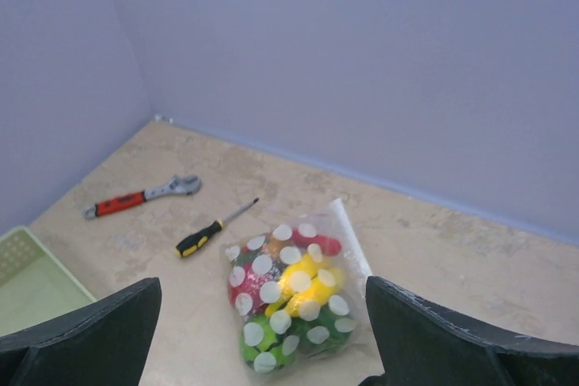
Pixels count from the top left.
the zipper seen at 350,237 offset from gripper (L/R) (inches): 5.6 right
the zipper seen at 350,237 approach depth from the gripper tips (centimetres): 29.2
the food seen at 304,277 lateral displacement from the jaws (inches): 2.2 right
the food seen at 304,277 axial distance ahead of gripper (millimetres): 194
